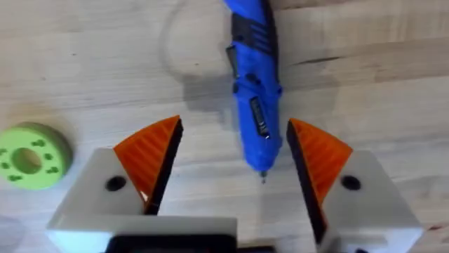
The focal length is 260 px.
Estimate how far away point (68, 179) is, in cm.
35.2
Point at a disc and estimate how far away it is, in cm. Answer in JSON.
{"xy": [29, 154], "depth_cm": 33.3}
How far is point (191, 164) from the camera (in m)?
0.346
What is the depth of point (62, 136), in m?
0.330
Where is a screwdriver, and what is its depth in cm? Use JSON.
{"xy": [254, 91], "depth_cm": 27.1}
